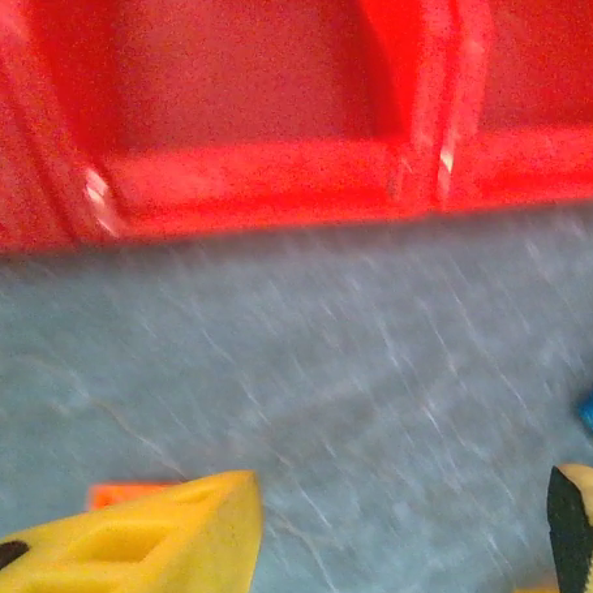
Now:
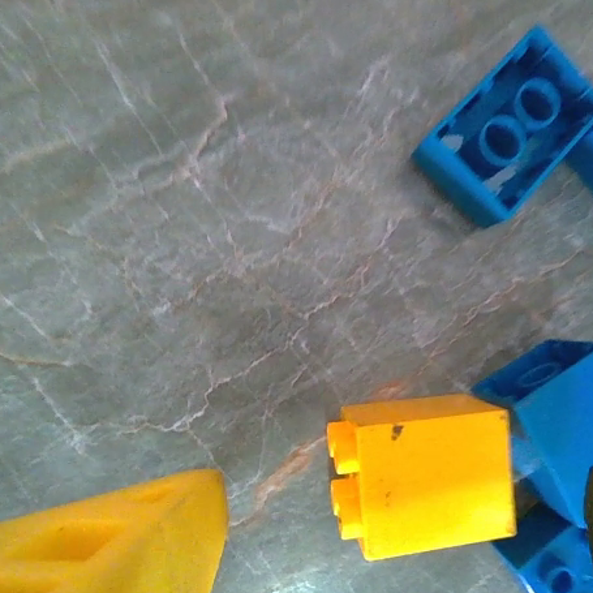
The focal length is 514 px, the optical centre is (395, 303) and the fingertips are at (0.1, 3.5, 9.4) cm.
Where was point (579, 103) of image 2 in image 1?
out of view
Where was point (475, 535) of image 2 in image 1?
out of view
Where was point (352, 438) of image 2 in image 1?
out of view
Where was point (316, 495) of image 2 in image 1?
out of view
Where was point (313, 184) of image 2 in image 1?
[508, 424]
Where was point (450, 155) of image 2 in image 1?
out of view
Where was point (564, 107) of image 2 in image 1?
out of view
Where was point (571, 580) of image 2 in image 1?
out of view
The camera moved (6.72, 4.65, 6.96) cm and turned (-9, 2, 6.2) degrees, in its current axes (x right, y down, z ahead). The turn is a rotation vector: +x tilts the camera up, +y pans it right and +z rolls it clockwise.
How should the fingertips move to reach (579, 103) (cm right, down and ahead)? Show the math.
In image 1: out of view, so can't triangulate
Estimated depth ~ 15.1 cm
Right of the camera = (x - centre x) * depth / focal length = (579 - 395) * 15.1 / 514 = 5.4 cm
Down from the camera = (y - centre y) * depth / focal length = (103 - 303) * 15.1 / 514 = -5.9 cm
Offset = (right, down, depth) - fingertips = (5.4, -5.9, 15.1) - (0.1, 3.5, 9.4) = (5.3, -9.4, 5.7) cm
Would the fingertips close on that exact spot? no
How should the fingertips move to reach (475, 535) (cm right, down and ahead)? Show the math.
In image 1: out of view, so can't triangulate
Estimated depth ~ 12.6 cm
Right of the camera = (x - centre x) * depth / focal length = (475 - 395) * 12.6 / 514 = 2.0 cm
Down from the camera = (y - centre y) * depth / focal length = (535 - 303) * 12.6 / 514 = 5.7 cm
Offset = (right, down, depth) - fingertips = (2.0, 5.7, 12.6) - (0.1, 3.5, 9.4) = (1.9, 2.2, 3.2) cm
Would the fingertips close on that exact spot? no
